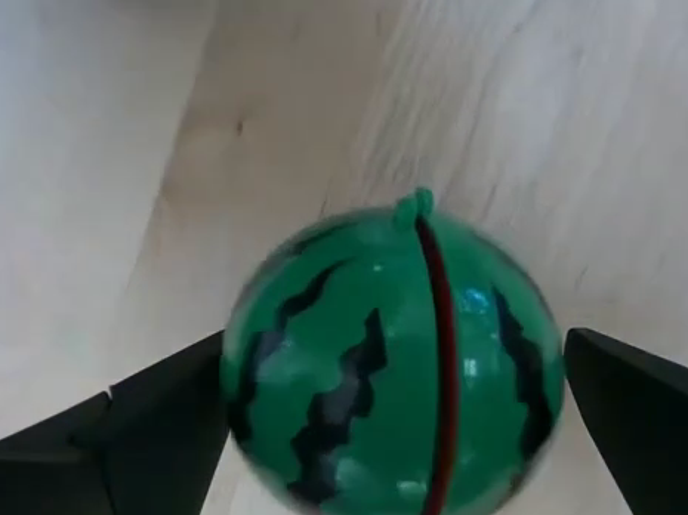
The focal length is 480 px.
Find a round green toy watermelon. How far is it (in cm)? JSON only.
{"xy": [392, 370], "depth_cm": 6.9}
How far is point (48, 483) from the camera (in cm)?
5.1
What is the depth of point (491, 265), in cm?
7.8
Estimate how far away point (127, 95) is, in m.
0.136
